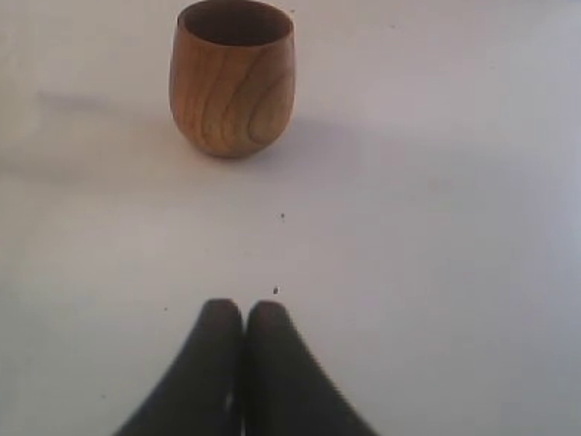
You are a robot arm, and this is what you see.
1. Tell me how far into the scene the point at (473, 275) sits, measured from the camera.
about 380 mm
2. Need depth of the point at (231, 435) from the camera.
about 83 mm
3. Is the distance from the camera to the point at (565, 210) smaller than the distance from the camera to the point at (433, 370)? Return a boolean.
false
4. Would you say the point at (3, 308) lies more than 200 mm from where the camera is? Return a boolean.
true
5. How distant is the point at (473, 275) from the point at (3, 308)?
about 230 mm
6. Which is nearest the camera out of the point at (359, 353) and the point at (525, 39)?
the point at (359, 353)
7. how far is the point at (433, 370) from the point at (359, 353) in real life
about 32 mm
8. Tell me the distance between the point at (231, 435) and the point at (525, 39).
about 602 mm
